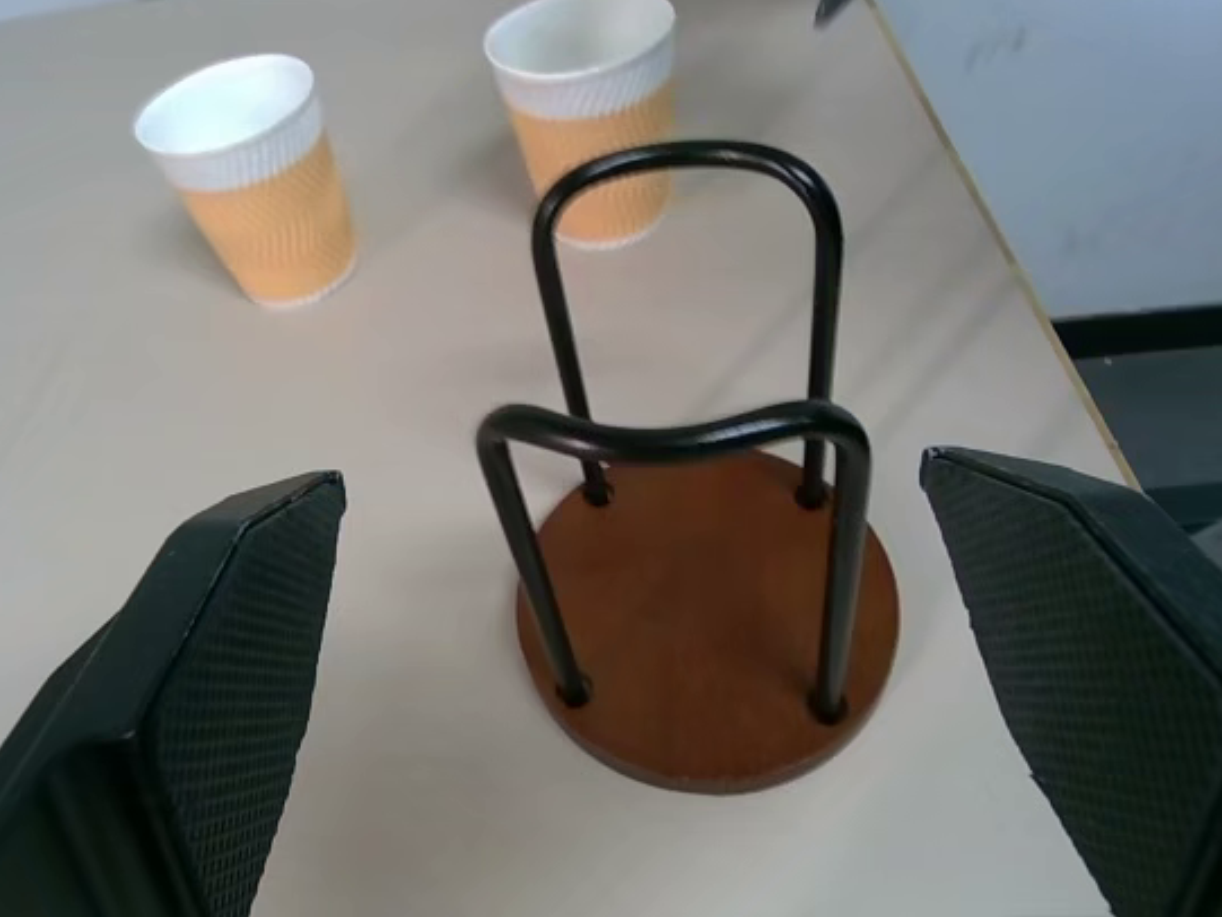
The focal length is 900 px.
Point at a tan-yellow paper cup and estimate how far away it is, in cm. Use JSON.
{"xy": [292, 202], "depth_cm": 34.5}
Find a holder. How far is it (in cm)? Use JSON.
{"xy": [690, 581], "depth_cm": 25.1}
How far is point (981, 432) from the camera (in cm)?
27.8
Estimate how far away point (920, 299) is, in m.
0.318
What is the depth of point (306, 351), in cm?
35.1
